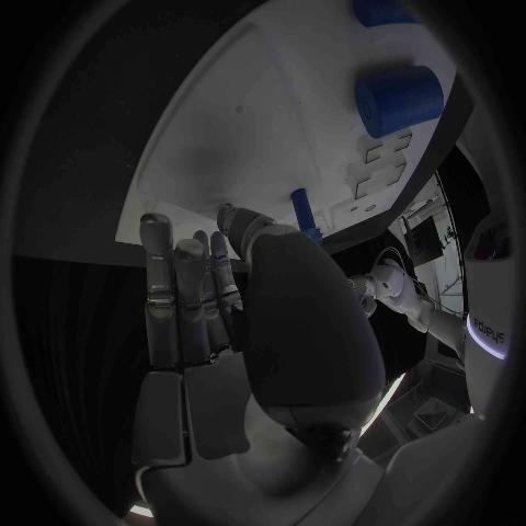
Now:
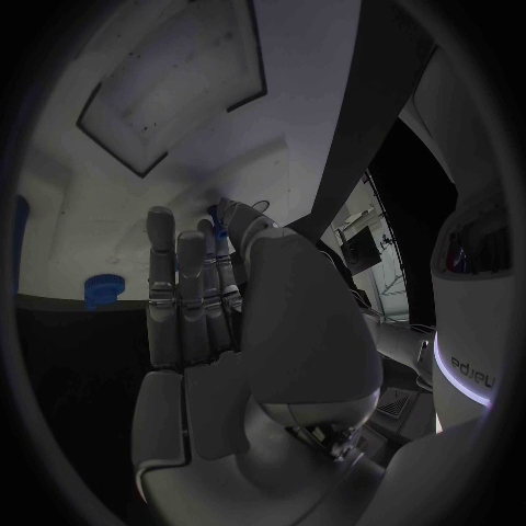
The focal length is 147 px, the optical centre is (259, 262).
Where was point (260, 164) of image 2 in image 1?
[380, 192]
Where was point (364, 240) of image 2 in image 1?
[427, 231]
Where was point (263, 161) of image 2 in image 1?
[382, 190]
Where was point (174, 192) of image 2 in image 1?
[344, 199]
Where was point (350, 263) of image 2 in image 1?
[412, 253]
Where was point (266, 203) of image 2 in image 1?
[373, 205]
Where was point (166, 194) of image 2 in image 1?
[341, 200]
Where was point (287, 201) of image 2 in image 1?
[382, 204]
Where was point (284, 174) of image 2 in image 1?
[386, 194]
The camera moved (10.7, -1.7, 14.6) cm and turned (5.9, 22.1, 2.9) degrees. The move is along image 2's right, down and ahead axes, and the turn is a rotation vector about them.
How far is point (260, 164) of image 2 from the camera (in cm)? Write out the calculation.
Match in image 1: (380, 192)
Lens distortion: too large to triangulate
Depth by eye ≈ 10.1 cm
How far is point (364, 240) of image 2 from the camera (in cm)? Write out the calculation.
Match in image 1: (427, 231)
Lens distortion: too large to triangulate
Depth by eye ≈ 138.6 cm
